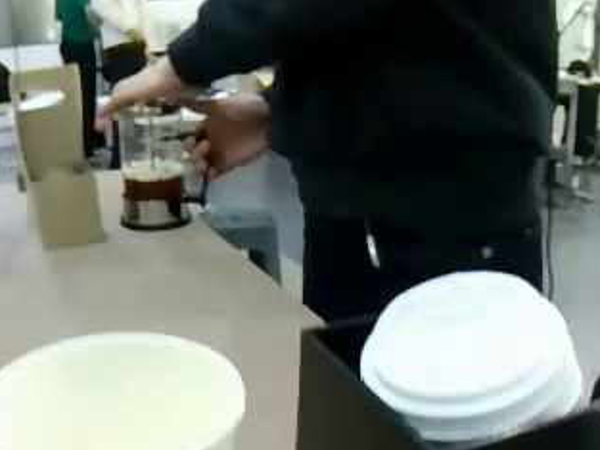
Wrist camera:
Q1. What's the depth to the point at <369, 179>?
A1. ~0.672 meters

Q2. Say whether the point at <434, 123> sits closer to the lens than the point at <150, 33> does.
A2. Yes

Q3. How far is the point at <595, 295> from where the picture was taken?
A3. ~3.098 meters

